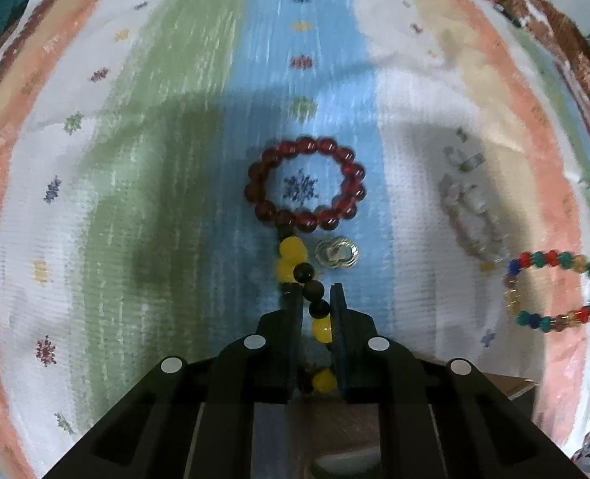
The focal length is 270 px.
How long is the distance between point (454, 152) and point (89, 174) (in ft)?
0.915

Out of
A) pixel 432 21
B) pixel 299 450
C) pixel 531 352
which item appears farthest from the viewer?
pixel 432 21

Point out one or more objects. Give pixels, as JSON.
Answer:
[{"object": "pale bead bracelet", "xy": [473, 219]}, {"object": "silver ring", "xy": [337, 252]}, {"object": "dark red bead bracelet", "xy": [311, 145]}, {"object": "brown box", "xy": [508, 380]}]

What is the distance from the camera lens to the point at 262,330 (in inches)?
3.55

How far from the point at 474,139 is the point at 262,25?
8.75 inches

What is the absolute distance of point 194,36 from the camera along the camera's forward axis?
0.586 ft

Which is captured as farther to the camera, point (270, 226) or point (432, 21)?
point (432, 21)

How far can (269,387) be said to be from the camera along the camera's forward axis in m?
0.067

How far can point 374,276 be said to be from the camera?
0.160 meters

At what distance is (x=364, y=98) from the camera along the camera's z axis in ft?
0.593

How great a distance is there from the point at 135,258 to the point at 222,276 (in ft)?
0.181

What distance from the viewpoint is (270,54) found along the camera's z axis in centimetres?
18.3

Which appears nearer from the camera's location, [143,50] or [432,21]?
[143,50]

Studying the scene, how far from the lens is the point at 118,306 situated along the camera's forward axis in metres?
0.131

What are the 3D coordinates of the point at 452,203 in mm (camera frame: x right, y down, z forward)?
(117, -26, 174)

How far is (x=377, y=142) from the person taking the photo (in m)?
0.176

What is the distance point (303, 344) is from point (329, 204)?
0.087m

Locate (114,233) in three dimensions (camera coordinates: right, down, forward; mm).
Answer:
(-112, -2, 139)
